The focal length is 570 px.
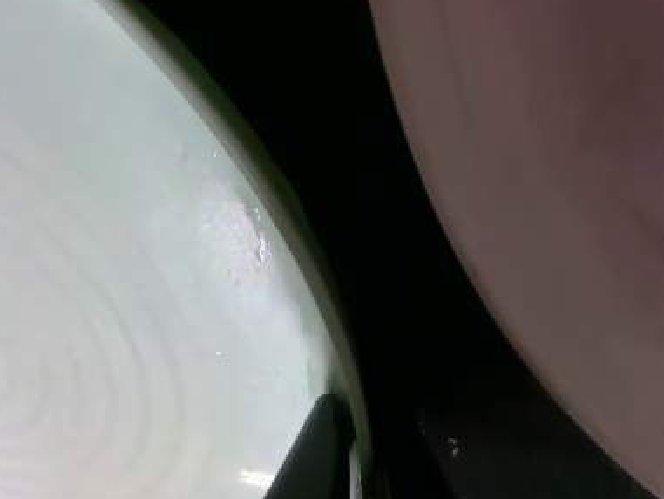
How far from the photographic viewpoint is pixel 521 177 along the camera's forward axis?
0.074 meters

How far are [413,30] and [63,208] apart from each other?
62 mm

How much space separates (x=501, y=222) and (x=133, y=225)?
5.7cm

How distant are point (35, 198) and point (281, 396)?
5.3cm

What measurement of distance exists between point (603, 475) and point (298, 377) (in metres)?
0.055

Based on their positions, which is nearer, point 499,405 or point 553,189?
point 553,189

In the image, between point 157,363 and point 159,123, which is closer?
point 159,123

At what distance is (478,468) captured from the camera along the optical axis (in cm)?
10.2

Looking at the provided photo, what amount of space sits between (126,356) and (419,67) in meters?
0.074

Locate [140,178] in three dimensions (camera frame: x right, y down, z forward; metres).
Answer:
(-0.029, -0.011, 0.086)

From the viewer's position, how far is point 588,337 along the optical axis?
0.080 m

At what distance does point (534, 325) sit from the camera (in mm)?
84

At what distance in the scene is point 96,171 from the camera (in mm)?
87

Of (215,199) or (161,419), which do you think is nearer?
(215,199)

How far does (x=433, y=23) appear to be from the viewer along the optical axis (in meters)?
0.066

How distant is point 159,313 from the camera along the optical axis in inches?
3.88

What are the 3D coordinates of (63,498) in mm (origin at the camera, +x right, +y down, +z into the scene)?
(-61, 57, 132)

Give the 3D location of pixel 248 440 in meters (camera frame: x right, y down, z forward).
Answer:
(-0.016, 0.036, 0.109)

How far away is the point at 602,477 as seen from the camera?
0.096 meters

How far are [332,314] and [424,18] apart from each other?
0.046 meters

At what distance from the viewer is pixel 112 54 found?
7.7 cm
